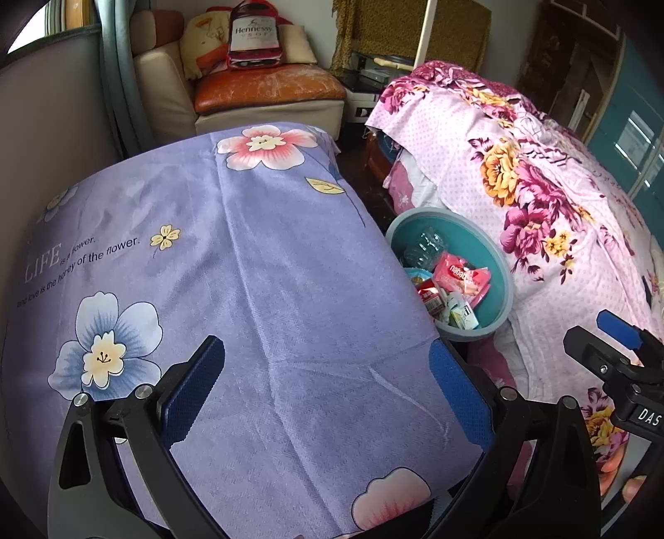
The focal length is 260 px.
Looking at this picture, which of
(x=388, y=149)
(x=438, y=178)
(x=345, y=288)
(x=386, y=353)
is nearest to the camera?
(x=386, y=353)

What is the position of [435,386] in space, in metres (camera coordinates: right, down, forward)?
(0.100, 0.105, 0.198)

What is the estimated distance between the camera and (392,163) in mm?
720

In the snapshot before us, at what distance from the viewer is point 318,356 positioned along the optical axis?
0.207 metres

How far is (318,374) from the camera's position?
199 millimetres

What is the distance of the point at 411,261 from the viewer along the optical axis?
1.459 feet

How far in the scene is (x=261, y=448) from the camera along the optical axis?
0.159 m

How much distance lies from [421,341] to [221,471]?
0.212 m

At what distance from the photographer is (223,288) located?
23.3 centimetres

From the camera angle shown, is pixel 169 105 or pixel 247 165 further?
pixel 169 105

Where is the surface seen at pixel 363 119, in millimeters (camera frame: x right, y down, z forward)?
(225, -871, 1278)

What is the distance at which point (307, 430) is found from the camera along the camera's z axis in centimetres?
17.2

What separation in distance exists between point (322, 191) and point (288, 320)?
0.577 ft

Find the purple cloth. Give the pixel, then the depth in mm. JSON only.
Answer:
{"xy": [248, 270], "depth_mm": 247}

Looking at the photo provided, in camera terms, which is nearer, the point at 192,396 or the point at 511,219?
the point at 192,396

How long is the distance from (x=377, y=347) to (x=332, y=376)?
0.048 m

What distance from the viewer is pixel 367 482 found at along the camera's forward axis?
5.84 inches

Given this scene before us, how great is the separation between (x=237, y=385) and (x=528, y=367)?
513 mm
